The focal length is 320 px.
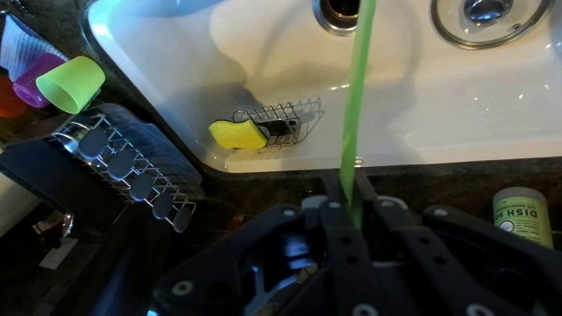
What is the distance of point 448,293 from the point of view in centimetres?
7.5

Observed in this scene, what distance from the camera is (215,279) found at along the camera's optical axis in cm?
8.8

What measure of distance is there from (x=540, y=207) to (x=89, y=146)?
75.1 centimetres

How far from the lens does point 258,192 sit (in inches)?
28.47

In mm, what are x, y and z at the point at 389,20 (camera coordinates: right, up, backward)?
(187, 247, -572)

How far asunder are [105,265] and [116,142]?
275mm

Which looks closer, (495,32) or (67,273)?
(495,32)

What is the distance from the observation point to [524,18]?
1.621 ft

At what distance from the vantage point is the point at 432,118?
0.57 meters

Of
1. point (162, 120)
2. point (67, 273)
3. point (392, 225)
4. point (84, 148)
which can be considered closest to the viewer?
point (392, 225)

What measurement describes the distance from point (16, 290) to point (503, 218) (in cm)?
136.6

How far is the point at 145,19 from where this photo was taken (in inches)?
25.16

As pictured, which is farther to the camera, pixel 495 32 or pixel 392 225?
pixel 495 32

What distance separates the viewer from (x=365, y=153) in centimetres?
57.7

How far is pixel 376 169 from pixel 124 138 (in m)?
0.50

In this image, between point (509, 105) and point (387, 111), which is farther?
point (387, 111)

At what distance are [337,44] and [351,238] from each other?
1.978ft

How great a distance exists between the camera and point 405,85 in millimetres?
627

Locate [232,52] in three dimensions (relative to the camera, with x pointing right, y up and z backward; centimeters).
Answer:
(-11.8, 24.5, -73.4)

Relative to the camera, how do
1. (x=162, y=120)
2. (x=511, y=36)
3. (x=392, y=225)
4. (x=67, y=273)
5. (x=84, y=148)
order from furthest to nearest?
(x=67, y=273) > (x=162, y=120) > (x=84, y=148) > (x=511, y=36) > (x=392, y=225)

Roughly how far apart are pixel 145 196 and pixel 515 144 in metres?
0.66

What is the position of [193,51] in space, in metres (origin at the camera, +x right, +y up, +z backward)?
(-0.205, 0.246, -0.732)

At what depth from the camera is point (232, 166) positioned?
0.70 meters
